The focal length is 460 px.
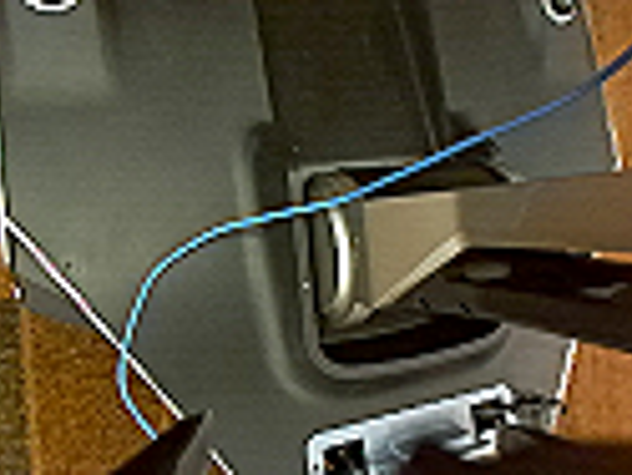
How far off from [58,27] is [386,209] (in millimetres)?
310

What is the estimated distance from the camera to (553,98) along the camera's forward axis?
21.59 inches

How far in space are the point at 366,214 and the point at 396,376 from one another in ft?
0.609

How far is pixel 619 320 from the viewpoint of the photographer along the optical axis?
0.668 feet

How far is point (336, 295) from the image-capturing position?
1.135 ft

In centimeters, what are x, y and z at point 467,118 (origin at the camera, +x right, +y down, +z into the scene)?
(15.9, -12.6, 50.2)

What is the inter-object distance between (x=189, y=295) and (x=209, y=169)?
109 millimetres

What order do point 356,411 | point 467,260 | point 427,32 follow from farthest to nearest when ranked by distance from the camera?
point 427,32
point 356,411
point 467,260

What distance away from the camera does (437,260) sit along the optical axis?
279 millimetres

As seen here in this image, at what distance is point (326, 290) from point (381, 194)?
0.285ft

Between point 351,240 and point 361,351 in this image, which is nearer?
point 351,240

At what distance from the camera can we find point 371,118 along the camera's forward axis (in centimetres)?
48.6

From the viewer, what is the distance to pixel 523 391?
48.8 centimetres

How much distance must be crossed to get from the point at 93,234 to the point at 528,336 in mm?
434

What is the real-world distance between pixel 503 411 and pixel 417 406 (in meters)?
0.098

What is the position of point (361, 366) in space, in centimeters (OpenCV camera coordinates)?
(3.7, 10.8, 38.7)

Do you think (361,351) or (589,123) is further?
(589,123)

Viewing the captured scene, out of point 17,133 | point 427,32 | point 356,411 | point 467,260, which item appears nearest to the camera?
point 467,260

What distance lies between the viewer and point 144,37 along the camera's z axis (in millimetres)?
387

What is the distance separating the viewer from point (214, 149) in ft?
1.282

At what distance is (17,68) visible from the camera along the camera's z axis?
35.1 cm

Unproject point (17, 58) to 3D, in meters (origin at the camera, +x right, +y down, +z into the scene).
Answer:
(-0.241, -0.146, 0.352)

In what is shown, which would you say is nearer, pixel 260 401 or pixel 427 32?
pixel 260 401
